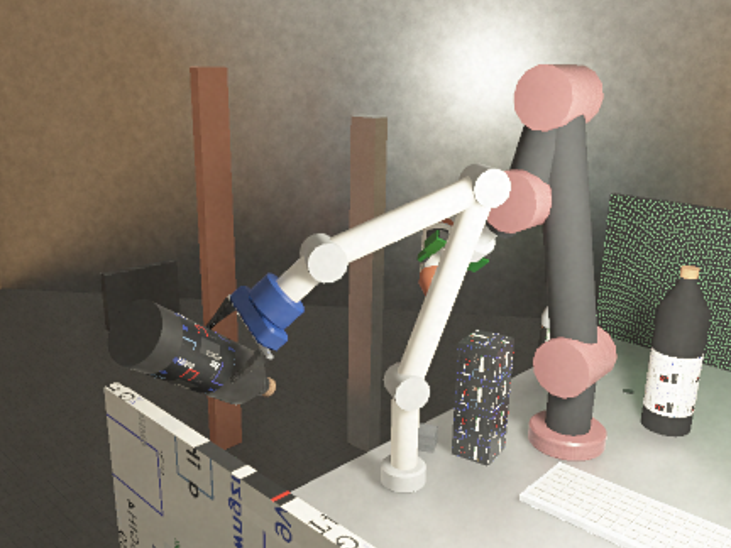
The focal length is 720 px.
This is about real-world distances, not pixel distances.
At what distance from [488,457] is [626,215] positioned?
789 millimetres

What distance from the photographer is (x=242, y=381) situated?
3.376 feet

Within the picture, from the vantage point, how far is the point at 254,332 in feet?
3.214

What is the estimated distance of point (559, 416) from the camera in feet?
4.125

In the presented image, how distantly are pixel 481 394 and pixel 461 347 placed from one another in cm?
8.6

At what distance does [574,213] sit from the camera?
117.4 centimetres

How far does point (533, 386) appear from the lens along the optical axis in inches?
60.14

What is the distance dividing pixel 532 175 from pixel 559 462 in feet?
1.581

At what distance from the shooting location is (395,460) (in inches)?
44.98

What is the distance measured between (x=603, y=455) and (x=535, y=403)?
21.1cm

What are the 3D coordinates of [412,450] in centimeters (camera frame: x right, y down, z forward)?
(7.4, 28.0, 113.5)

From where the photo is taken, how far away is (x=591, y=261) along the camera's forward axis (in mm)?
1203

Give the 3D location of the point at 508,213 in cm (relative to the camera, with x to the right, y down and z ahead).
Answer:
(23.3, -9.8, 118.2)

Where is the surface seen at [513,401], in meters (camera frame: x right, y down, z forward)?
(0.299, 0.259, 1.457)

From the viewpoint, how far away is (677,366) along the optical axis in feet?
4.246

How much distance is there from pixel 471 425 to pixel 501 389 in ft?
0.262

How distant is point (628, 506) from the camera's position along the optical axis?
1.091 meters
